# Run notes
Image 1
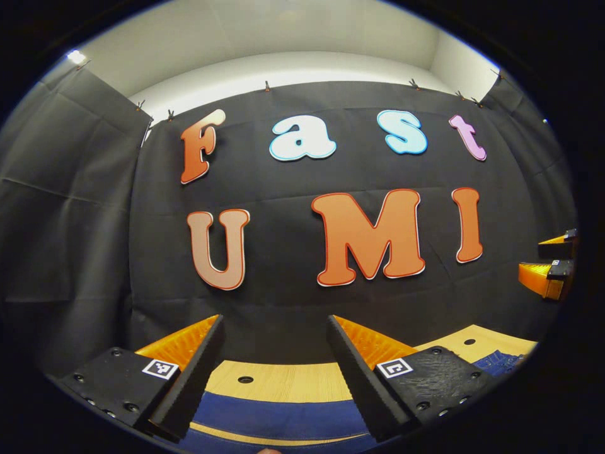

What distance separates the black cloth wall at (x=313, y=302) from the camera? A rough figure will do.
604 mm
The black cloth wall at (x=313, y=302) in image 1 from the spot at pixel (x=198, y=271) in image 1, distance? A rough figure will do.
434 mm
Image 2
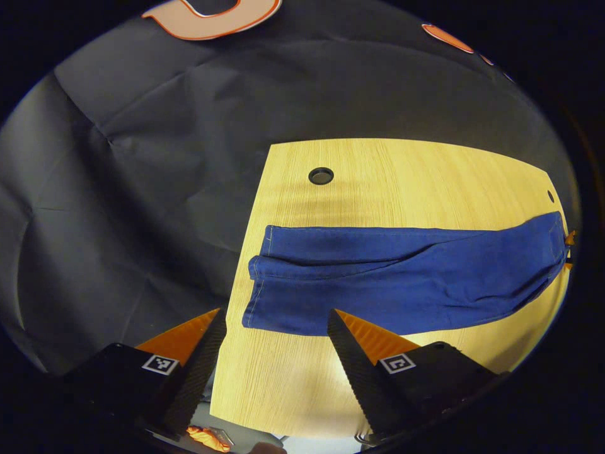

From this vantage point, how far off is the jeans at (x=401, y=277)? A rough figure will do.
260 mm
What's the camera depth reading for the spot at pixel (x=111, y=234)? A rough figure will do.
330 mm
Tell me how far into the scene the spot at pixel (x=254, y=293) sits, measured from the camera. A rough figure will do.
283 mm
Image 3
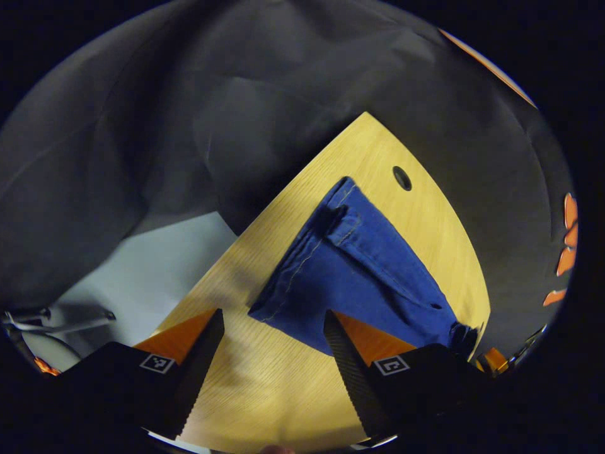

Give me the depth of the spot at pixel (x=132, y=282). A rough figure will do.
609 mm
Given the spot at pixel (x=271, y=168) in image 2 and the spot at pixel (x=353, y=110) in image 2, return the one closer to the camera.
the spot at pixel (x=353, y=110) in image 2
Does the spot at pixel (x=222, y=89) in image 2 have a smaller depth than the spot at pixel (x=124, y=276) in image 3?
yes
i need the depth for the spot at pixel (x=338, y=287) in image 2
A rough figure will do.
271 mm
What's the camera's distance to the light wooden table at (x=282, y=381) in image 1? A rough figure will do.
505 mm
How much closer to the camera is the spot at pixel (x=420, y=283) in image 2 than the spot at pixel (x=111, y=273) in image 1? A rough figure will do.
245 mm
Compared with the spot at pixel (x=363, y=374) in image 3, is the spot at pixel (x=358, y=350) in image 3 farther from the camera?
yes
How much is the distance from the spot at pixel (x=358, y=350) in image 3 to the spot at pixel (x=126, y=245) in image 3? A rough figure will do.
966 mm
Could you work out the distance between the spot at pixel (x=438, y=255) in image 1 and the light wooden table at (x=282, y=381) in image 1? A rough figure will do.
717 mm
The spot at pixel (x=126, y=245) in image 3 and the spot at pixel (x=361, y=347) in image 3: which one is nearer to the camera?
the spot at pixel (x=361, y=347) in image 3
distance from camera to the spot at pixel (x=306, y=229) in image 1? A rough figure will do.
620 mm
